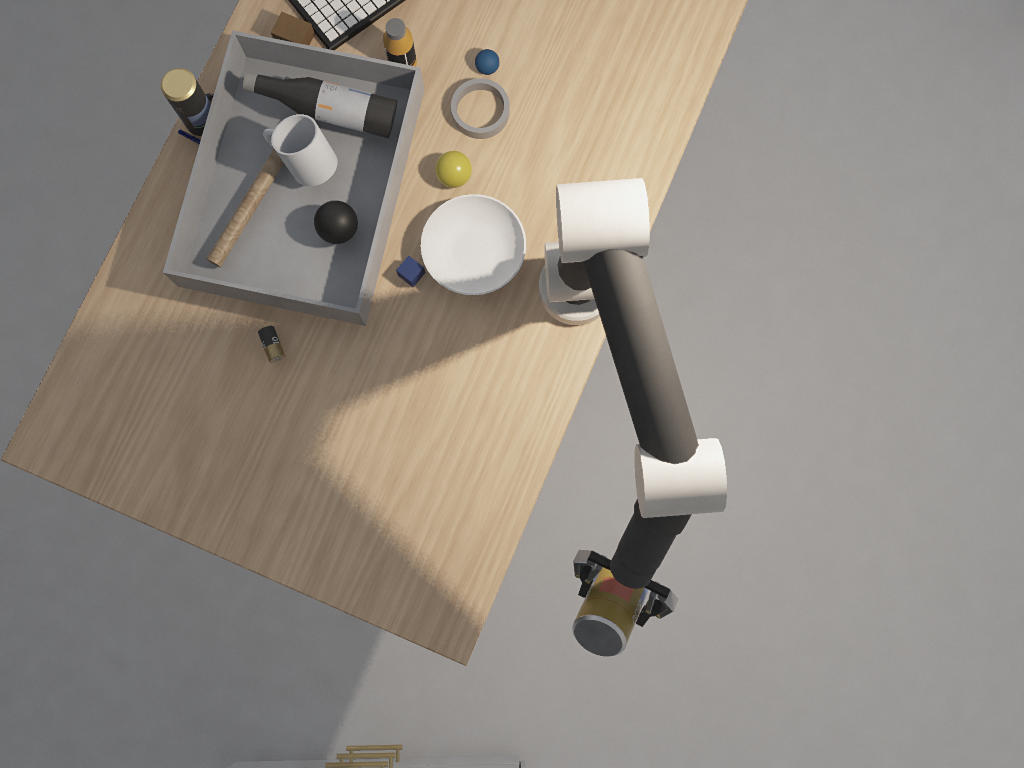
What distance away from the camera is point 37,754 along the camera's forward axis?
2.45m

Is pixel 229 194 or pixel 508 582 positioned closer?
pixel 229 194

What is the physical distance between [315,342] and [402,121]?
1.255 ft

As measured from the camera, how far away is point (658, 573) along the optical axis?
8.266 feet

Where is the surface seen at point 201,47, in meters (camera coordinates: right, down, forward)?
(-0.772, -0.837, 2.778)

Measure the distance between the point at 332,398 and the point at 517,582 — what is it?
967 mm

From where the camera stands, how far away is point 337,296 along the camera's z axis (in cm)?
172.5

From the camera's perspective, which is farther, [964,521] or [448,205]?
[964,521]

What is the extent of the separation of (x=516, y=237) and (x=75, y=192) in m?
1.47

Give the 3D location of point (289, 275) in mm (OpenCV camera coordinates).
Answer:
(-345, -168, 1732)

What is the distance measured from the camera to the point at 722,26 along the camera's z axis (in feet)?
5.95

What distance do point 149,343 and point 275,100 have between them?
436mm

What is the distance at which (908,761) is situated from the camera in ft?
8.00

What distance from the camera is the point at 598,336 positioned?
67.44 inches

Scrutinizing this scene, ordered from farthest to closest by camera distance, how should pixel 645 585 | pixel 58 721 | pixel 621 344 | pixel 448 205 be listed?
pixel 58 721 → pixel 448 205 → pixel 645 585 → pixel 621 344

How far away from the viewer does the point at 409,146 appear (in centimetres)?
176.7

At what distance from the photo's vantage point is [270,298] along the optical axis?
1.67 m
